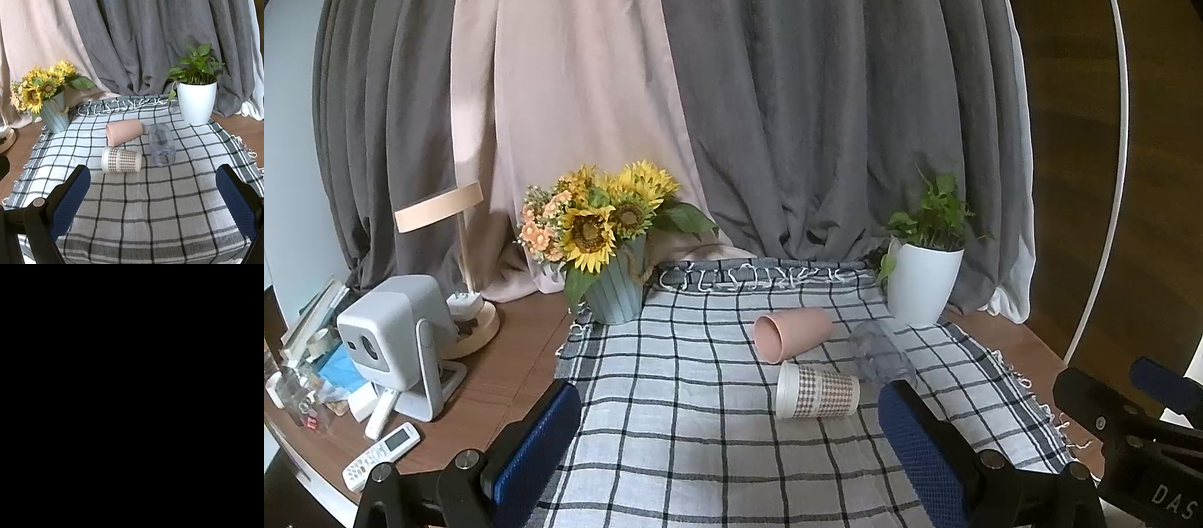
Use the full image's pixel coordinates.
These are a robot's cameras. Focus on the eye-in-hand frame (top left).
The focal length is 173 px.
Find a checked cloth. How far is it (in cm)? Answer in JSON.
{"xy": [151, 207], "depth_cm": 34.1}
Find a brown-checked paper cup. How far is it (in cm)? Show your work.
Location: (121, 159)
Opposite edges: (101, 159), (141, 159)
Apparent span = 141 − 101 = 40 px
Real span ≈ 9.9 cm
Distance = focal length × real span / apparent span = 173 × 9.9 / 40 = 42.8 cm
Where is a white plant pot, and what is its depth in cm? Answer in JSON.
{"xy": [196, 106], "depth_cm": 55.9}
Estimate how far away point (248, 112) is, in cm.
61.8
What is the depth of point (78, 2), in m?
0.516
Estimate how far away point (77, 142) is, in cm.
57.4
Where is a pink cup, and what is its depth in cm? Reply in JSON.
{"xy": [124, 132], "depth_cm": 52.1}
